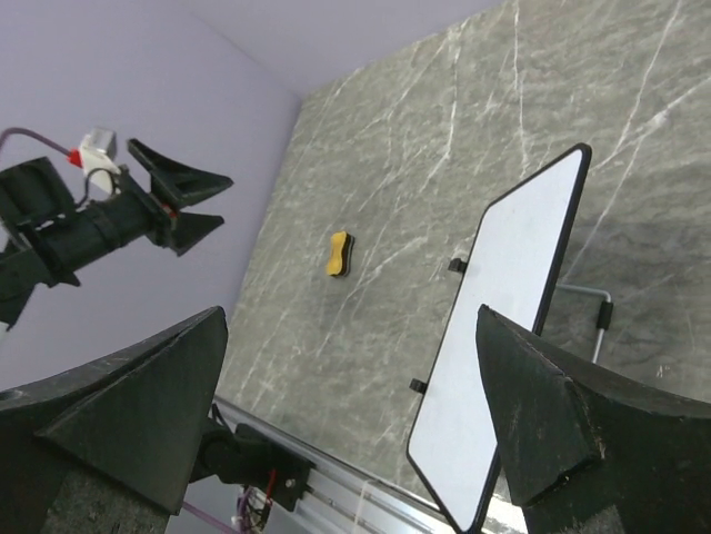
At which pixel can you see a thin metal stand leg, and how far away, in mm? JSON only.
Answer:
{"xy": [600, 305], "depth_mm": 417}

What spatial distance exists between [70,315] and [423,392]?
2.070ft

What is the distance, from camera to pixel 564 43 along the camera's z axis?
1.817 feet

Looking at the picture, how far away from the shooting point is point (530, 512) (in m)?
0.10

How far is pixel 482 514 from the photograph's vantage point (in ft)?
0.91

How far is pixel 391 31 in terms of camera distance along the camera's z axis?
791 millimetres

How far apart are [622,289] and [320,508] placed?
44.8 cm

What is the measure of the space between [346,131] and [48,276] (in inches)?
22.47

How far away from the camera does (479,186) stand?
1.874ft

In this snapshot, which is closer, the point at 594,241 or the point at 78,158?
the point at 594,241

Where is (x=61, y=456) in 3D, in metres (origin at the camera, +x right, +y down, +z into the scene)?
(-0.049, 0.031, 0.070)

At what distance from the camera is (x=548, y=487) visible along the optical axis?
8.9 centimetres

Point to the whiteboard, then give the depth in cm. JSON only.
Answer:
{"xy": [513, 263], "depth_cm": 36.0}

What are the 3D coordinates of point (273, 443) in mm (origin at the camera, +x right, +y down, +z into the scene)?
(-138, 271, 662)

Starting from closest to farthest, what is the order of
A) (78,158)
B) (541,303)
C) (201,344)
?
(201,344) < (541,303) < (78,158)

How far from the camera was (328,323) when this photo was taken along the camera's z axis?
68.6 centimetres

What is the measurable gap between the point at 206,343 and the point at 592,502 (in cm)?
10.5

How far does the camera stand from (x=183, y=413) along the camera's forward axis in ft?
0.38

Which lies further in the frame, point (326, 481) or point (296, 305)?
point (296, 305)
